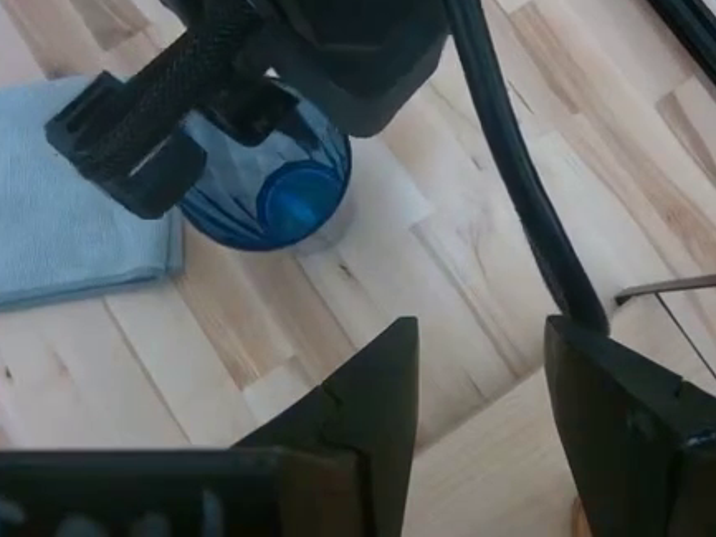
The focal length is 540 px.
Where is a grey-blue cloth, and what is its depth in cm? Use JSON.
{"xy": [48, 245], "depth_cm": 35.3}
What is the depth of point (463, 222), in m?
0.378
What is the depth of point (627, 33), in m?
0.401
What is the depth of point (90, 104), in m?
0.184
